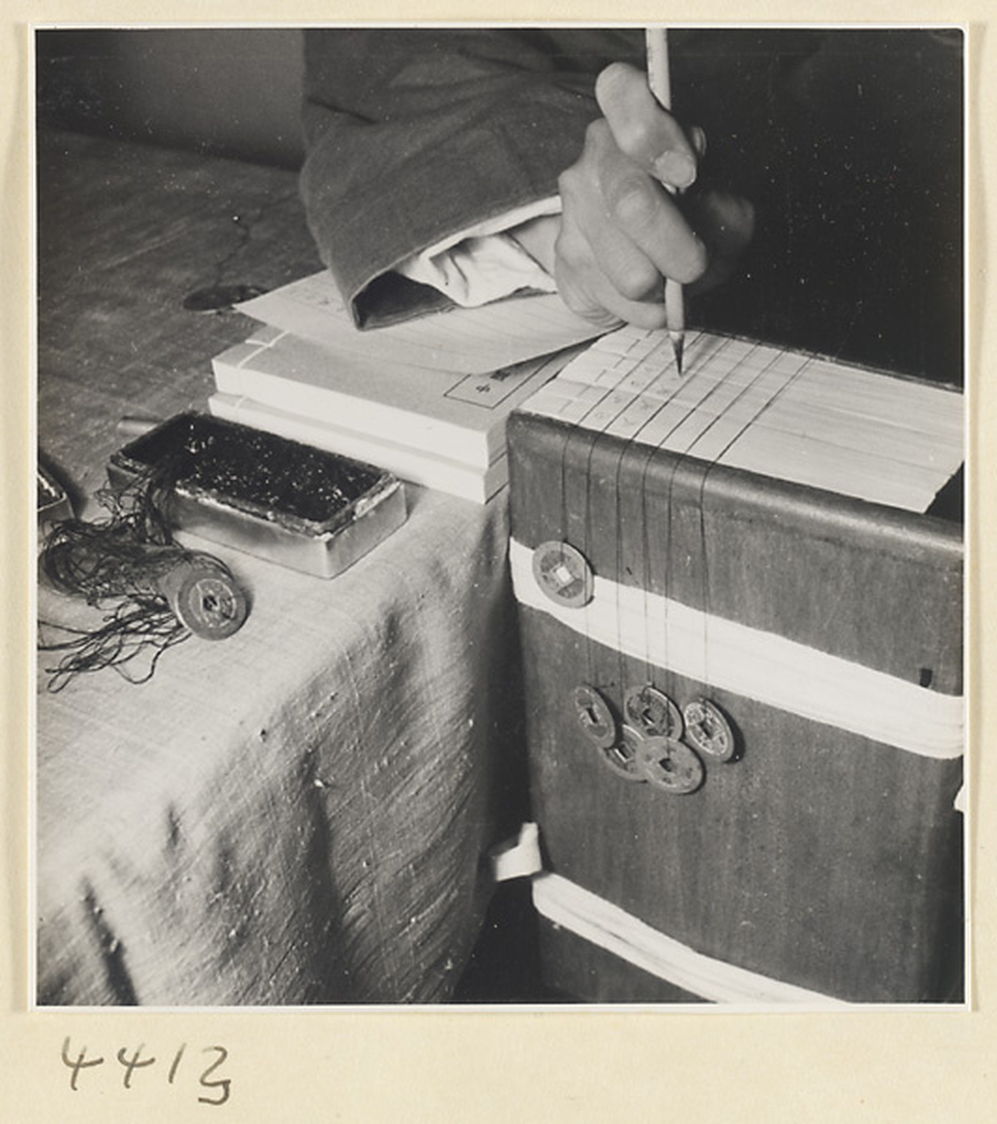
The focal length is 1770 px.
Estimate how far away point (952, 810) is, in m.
0.626
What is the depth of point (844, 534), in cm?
59.0
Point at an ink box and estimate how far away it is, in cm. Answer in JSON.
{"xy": [261, 491], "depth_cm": 63.6}
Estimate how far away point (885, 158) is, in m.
0.778
